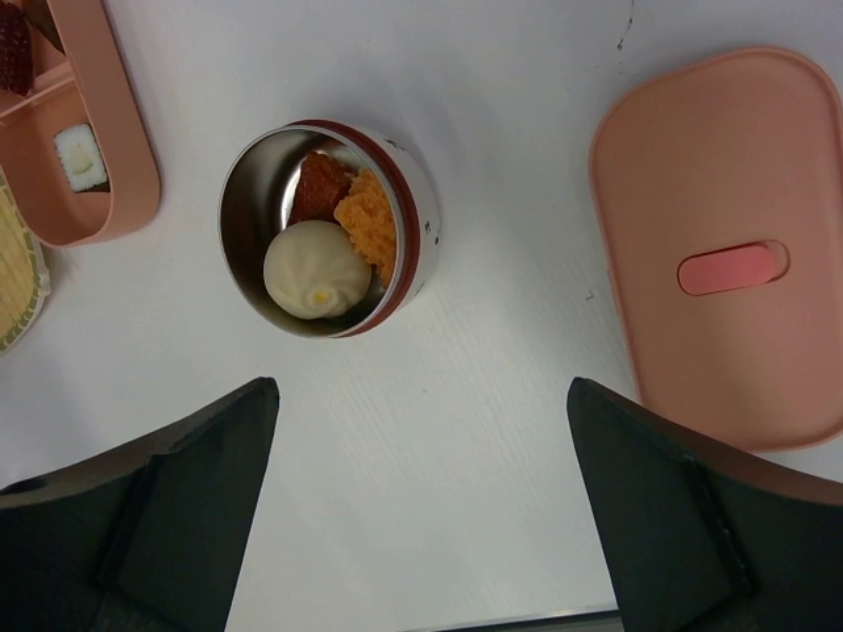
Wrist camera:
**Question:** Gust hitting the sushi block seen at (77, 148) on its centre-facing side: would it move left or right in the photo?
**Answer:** left

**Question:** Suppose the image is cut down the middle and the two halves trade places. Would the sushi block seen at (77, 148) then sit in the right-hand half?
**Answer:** yes

